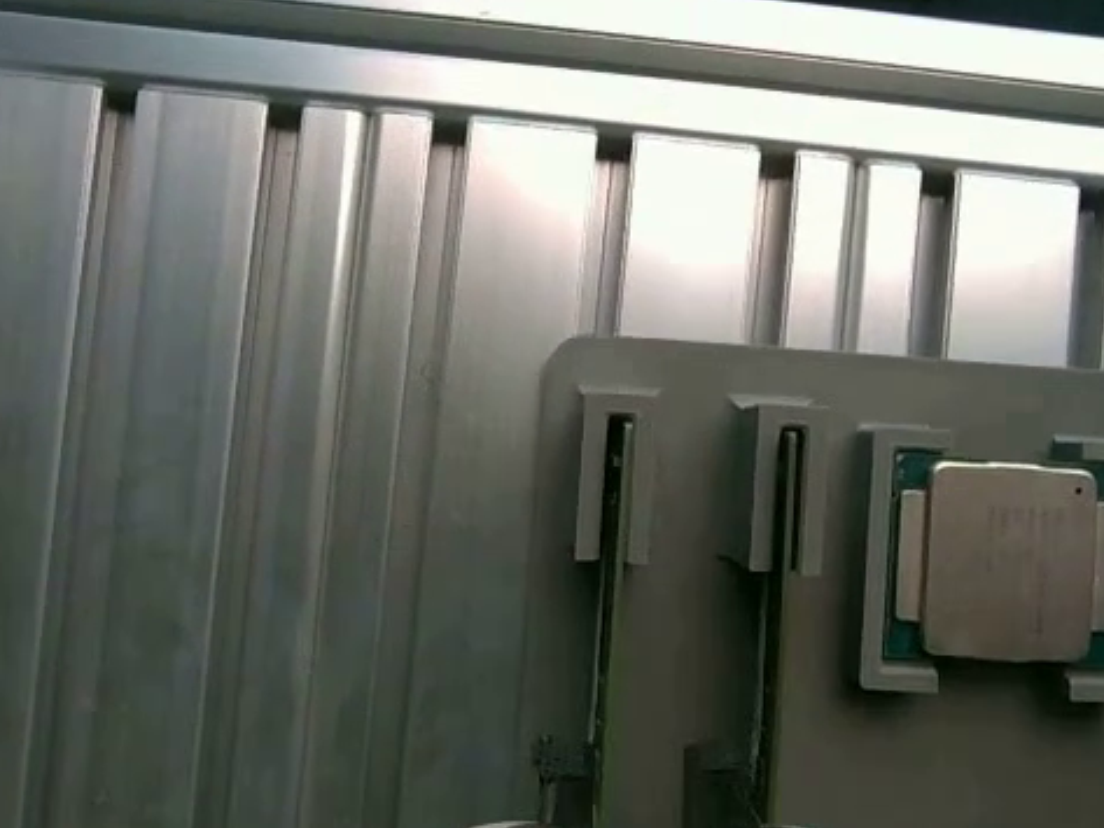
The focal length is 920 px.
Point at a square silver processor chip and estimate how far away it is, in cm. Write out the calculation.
Pixel: (1011, 528)
Opposite edges: (1004, 661), (1015, 465)
Size in the image = √((1015 - 1004)² + (661 - 465)²) = 196 px
Actual size ≈ 4.3 cm
Distance from the camera = focal length × actual size / size in the image = 920 × 4.3 / 196 = 20.2 cm
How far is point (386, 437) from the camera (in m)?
0.220
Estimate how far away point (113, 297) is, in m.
0.220
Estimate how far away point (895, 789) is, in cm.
21.0
